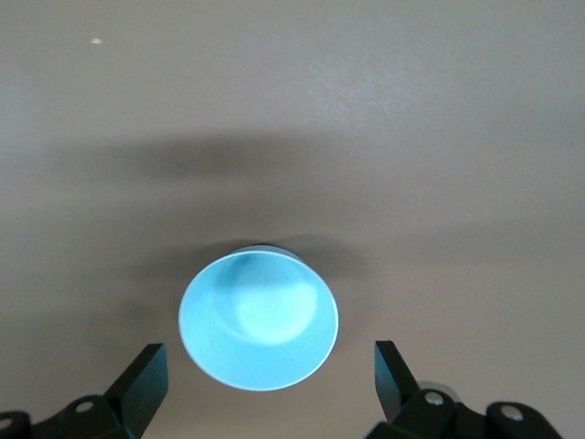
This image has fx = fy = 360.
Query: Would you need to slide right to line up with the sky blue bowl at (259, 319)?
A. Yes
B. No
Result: B.
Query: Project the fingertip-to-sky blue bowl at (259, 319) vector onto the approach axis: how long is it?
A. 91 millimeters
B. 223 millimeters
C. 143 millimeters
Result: C.
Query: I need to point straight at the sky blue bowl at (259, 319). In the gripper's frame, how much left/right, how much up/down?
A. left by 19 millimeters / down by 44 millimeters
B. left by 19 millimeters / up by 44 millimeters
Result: A.
